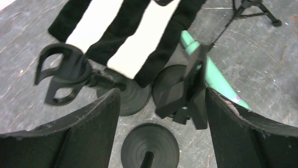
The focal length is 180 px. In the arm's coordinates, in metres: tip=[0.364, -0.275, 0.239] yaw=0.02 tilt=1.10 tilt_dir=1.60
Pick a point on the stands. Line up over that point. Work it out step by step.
Stands: at (150, 149)
Where the gripper would land: (163, 93)
Error right in the picture ≈ -0.032 m
Error up in the picture ≈ -0.088 m
Picture right, in the arm's axes = (cos(yaw), sin(yaw)) = (cos(0.02), sin(0.02)) = (1.000, 0.020)
Picture up, in the arm's axes = (-sin(yaw), cos(yaw)) = (-0.020, 1.000)
Move = error right · picture right + error up · picture up = -0.032 · (1.000, 0.020) + (-0.088) · (-0.020, 1.000) = (-0.030, -0.089) m
New position = tip + move = (0.364, -0.275) + (-0.030, -0.089) = (0.334, -0.364) m
Distance to move = √((-0.030)² + (-0.089)²) = 0.094 m
Lined up to begin with (within 0.02 m)? 0.094 ≥ 0.02, so no
